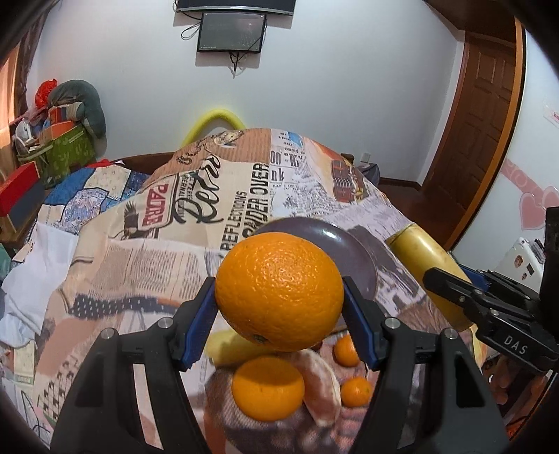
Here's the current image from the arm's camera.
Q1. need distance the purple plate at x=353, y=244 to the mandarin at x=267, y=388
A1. approx. 25.3 cm

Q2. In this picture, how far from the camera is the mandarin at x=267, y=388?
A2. approx. 13.3 cm

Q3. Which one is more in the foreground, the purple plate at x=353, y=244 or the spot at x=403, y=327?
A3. the spot at x=403, y=327

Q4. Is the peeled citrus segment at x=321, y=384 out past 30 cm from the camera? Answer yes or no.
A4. no

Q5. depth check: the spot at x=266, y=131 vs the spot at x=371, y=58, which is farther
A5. the spot at x=371, y=58

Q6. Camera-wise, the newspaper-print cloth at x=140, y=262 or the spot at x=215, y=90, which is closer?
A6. the newspaper-print cloth at x=140, y=262

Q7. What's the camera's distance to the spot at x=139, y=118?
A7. approx. 111.5 cm

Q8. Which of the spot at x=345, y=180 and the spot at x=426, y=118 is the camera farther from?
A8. the spot at x=426, y=118

